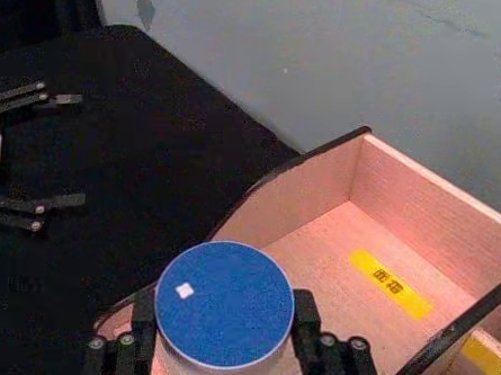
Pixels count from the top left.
teleop here, will the lid fit between the pads at 4 inches open? True or false?
Answer:
True
distance from camera to the lid, in inches? Digits only.
Answer:
5.8
